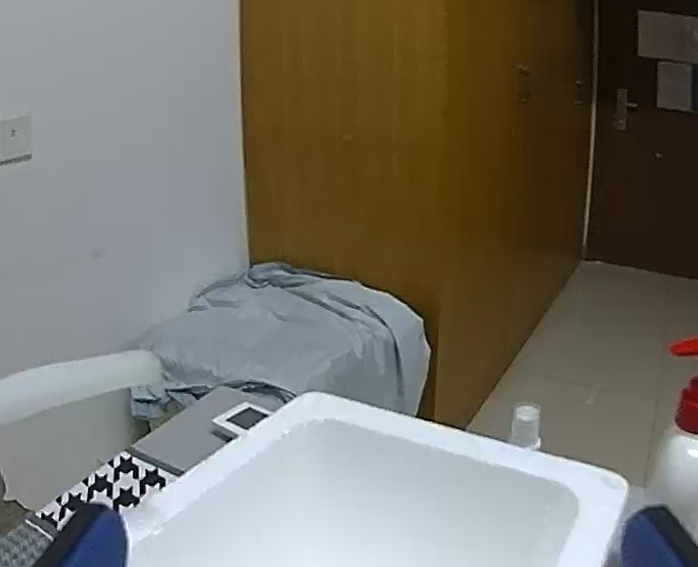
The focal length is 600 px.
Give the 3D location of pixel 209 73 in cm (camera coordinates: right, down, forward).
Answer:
(-36.3, -55.0, 146.9)

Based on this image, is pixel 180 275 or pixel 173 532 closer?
pixel 173 532

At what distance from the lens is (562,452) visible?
1.76 metres

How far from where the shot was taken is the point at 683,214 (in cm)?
329.7

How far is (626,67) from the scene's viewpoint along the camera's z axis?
3.23m

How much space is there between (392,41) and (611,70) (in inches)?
101.36

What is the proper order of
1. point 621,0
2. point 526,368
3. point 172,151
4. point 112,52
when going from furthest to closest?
point 621,0
point 526,368
point 172,151
point 112,52

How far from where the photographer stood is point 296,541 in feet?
0.99

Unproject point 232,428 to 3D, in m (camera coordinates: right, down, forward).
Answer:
(-0.111, 0.135, 0.546)

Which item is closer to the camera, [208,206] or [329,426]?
[329,426]

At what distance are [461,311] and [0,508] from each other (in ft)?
4.24

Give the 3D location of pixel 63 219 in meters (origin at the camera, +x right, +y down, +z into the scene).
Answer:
(-0.604, -0.145, 1.165)

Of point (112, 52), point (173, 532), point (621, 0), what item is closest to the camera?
point (173, 532)

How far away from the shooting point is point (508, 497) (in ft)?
0.81

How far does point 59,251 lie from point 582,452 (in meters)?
1.59

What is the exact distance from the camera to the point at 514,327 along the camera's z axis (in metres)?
2.27

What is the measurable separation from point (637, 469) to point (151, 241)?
1.55m

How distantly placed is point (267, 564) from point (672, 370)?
2423 millimetres

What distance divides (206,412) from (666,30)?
11.785 ft

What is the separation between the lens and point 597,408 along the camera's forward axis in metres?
2.00

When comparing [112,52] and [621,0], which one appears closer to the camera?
[112,52]

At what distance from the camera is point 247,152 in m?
1.65

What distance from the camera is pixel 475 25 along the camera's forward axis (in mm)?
1442
